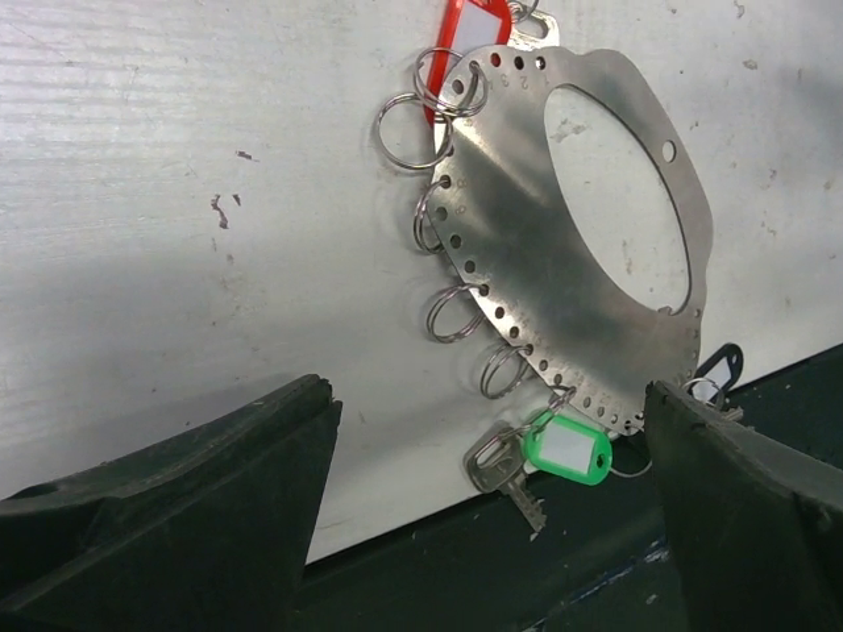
Test item: indicate whether the green-tagged key is located left or right of the gripper.
Answer:
right
Compute the distance along the gripper's forward axis from the finger tips to the green-tagged key. Report lengths in millimeters.
Answer:
23 millimetres
What's the fingertip-to-target distance if the target is the red tag in millimeters?
Answer:
113 millimetres
